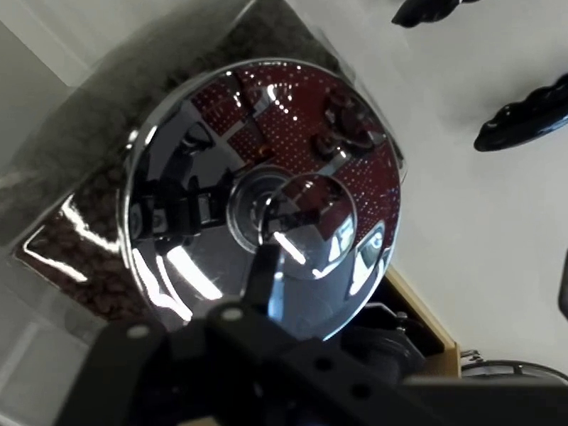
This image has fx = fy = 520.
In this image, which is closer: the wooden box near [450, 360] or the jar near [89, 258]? the jar
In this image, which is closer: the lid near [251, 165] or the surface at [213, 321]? the surface at [213, 321]
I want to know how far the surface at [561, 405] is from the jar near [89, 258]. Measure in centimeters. 18.7 cm
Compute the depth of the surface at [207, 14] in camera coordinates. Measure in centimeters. 24.3 cm
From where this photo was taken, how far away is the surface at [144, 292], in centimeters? 19.6 cm
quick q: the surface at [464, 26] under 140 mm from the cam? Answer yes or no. no
